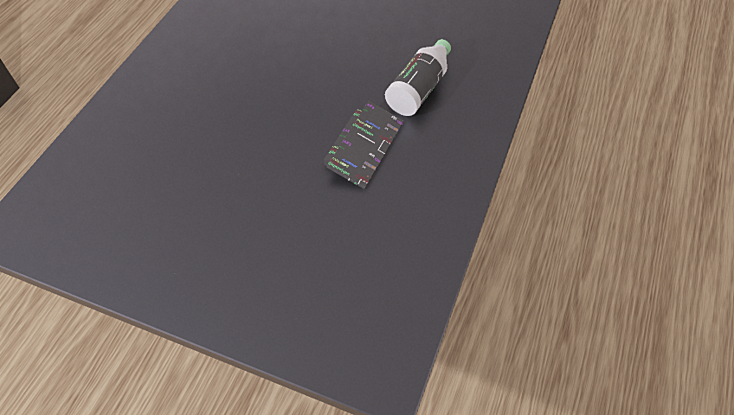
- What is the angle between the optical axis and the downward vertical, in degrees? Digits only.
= 34
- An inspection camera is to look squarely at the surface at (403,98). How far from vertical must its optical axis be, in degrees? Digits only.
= 90
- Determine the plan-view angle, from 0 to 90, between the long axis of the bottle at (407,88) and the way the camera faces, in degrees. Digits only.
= 32
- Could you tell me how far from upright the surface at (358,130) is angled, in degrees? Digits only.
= 72
